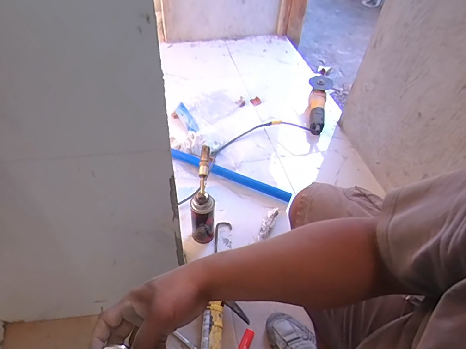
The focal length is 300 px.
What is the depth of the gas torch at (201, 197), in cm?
87.6
